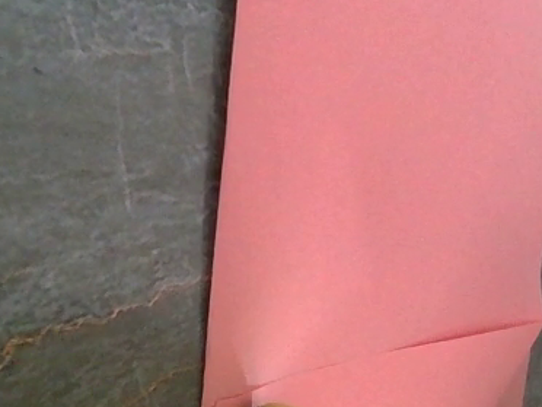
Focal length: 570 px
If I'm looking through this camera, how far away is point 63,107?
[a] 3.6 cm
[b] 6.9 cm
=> b
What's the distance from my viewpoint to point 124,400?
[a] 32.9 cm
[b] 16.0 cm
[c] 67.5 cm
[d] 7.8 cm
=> d
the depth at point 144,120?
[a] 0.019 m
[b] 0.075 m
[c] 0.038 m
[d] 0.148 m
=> b
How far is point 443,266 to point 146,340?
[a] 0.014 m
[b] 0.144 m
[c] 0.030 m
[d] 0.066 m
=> d
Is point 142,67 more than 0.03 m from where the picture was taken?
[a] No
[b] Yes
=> b
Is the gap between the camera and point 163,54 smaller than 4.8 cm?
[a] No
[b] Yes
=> a
